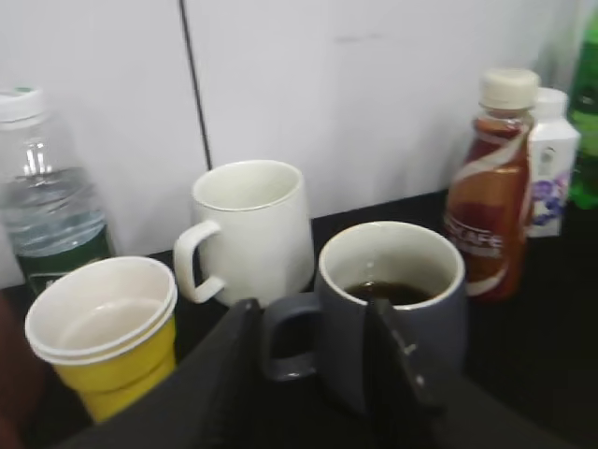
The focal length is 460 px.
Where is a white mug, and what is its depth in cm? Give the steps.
Position in the image: (252, 231)
Edges: (183, 233), (310, 233)
Span in pixels = 310 − 183 = 127 px
Actual span ≈ 9.6 cm
Distance = focal length × actual span ÷ span in pixels = 460 × 9.6 ÷ 127 = 34.8 cm
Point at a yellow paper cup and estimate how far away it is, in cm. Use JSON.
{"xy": [100, 325], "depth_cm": 27.0}
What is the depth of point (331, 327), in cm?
24.5
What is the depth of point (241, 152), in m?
0.412
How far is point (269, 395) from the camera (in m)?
0.273
